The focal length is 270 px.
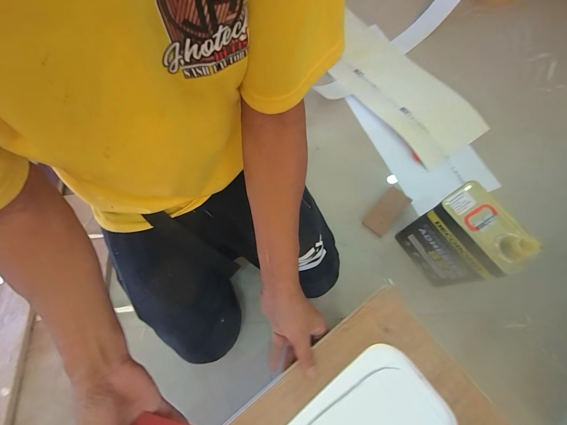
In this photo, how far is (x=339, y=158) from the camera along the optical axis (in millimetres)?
788

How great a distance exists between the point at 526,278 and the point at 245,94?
49.38 inches

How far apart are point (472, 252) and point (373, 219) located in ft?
0.831

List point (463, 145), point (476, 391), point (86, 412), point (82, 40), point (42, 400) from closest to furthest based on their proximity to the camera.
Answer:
1. point (82, 40)
2. point (86, 412)
3. point (476, 391)
4. point (42, 400)
5. point (463, 145)

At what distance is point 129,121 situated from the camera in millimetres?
226

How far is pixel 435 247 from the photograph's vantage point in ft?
1.843

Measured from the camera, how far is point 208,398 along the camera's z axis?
1.968 ft

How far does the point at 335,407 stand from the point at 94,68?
471 mm

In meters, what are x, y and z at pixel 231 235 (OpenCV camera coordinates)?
(-0.097, 0.043, 0.501)

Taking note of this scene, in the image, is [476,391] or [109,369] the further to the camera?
[476,391]

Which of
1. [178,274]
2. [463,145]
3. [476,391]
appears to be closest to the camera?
[476,391]

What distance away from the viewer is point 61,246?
0.310m

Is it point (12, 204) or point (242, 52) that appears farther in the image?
point (12, 204)

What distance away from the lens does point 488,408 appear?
346 millimetres

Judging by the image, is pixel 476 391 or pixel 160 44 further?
pixel 476 391

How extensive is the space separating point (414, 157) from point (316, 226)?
41.9 cm

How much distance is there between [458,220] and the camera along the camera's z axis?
18.57 inches

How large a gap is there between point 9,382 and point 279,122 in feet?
2.700

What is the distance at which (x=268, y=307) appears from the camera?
370 mm

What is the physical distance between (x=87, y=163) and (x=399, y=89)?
95.6 cm

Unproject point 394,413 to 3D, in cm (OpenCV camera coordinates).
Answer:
(15.0, 27.3, 36.2)

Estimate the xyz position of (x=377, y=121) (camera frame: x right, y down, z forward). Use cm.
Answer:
(27.8, -27.1, 79.9)

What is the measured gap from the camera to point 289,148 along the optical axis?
12.53 inches
